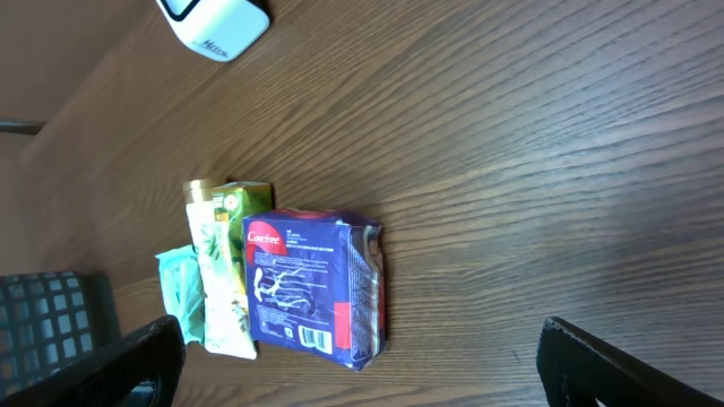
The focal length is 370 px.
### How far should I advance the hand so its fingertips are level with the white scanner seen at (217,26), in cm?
About 33.4 centimeters.

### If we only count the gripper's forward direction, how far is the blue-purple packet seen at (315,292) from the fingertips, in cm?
Roughly 16.5 centimeters.

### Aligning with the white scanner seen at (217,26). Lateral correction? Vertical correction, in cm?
Slide 14.4 centimeters to the left and 8.0 centimeters up.

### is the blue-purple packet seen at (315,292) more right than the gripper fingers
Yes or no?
No.

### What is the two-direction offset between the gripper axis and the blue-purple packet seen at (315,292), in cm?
In the gripper's frame, pointing the fingers straight at the blue-purple packet seen at (315,292) calls for a shift of 3.6 centimeters to the left and 11.6 centimeters down.

